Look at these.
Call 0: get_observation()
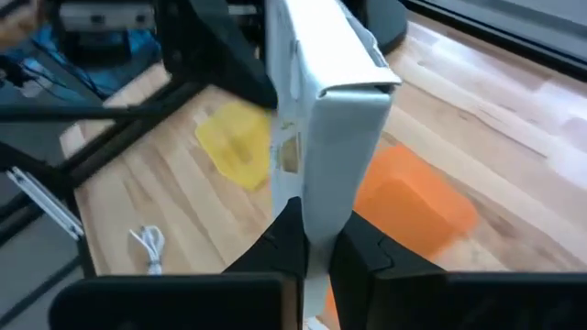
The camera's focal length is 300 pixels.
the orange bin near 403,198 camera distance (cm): 39.9
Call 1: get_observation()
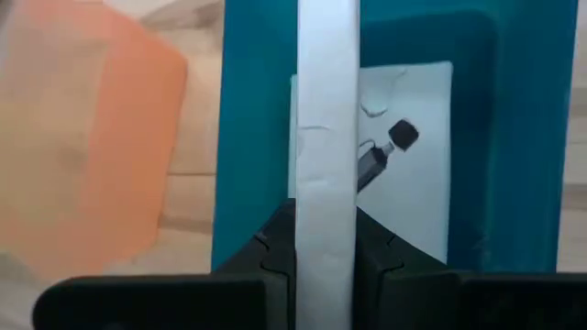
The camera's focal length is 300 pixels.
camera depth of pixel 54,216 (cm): 32.2
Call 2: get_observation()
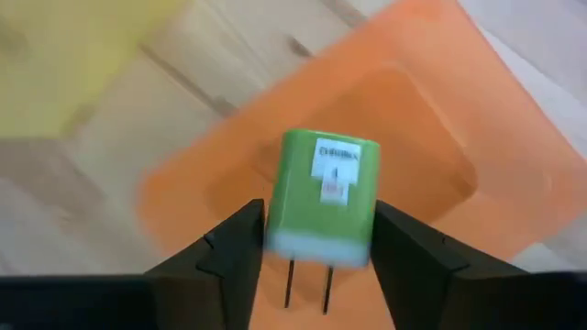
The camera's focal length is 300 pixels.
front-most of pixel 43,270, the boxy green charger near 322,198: boxy green charger near 322,198
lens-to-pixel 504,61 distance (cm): 20.1
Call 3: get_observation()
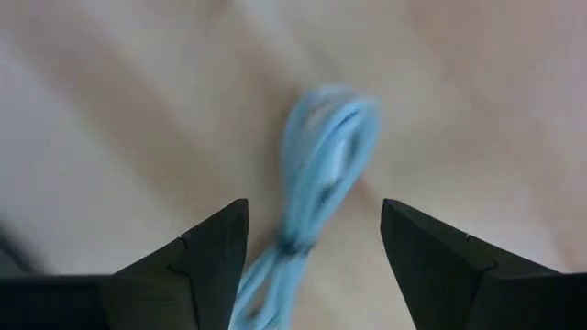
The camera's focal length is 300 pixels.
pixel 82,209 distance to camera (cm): 13.0
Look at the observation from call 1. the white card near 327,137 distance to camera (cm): 7.0
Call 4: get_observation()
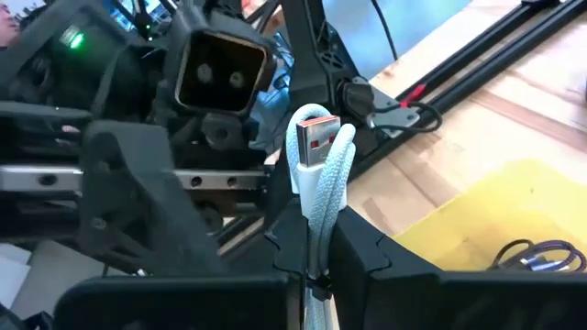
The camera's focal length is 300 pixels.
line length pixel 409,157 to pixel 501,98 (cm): 14.2
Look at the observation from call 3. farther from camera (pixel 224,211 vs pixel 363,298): pixel 363,298
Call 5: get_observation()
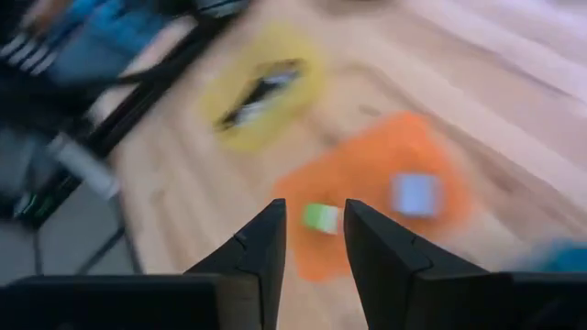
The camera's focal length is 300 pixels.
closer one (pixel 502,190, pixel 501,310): pixel 501,310
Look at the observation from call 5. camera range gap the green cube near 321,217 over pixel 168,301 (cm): 32.5
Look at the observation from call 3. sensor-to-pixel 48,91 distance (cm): 11.8
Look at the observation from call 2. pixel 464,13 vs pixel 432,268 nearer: pixel 432,268
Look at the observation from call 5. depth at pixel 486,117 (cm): 34.1
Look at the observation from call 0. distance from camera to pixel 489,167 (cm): 38.6
